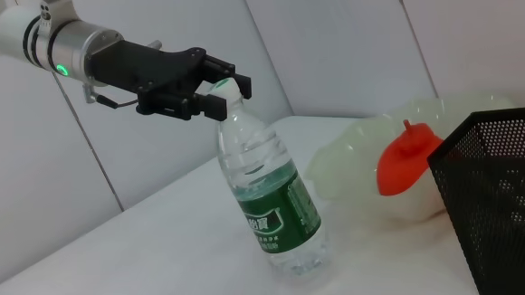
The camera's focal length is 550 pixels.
Tell me how long the bottle near x=256, y=163 is, end to end.
18.1 cm
Not the length, the width: how wide is the bottle near x=256, y=163?
5.9 cm
Work out how far the bottle near x=256, y=163 is from the camera's viewpoint.
45.8 cm
